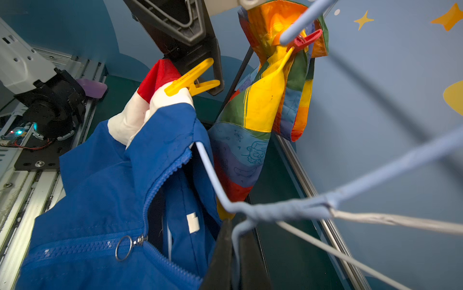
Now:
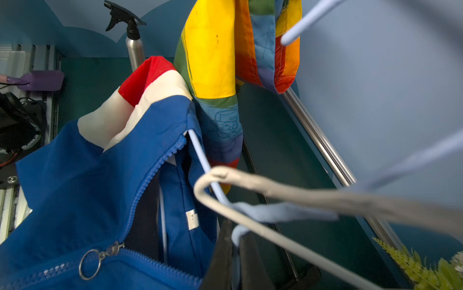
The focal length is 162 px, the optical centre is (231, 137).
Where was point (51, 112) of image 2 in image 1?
[87, 115]
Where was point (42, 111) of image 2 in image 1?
[83, 112]
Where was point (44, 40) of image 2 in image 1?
[98, 58]
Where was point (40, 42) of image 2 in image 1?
[95, 58]
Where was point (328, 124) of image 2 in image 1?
[319, 179]
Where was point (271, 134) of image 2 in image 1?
[269, 177]
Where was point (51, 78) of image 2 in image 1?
[97, 87]
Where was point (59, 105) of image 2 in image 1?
[95, 110]
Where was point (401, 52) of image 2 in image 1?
[377, 132]
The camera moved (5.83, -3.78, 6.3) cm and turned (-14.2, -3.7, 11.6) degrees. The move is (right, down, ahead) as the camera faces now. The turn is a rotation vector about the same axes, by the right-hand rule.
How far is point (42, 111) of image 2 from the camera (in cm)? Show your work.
Match in image 1: (83, 112)
Lens distortion: small
Without the rotation = (83, 112) rotated by (14.2, 3.7, -11.6) degrees = (89, 101)
Shift in x = 89 − 42 = 47 px
Pixels from centre = 89 − 231 = -142 px
Depth = (focal length × move right − pixels from centre × move ahead) / shift = (162 × 5.83 − (-142) × 6.3) / 47 = (944.46 − (-894.6)) / 47 = 1839.06 / 47 = 39.1 cm
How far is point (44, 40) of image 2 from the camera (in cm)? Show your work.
Match in image 1: (98, 58)
Lens distortion: small, but non-square pixels can throw off triangulation
Depth by eye ≈ 49.1 cm
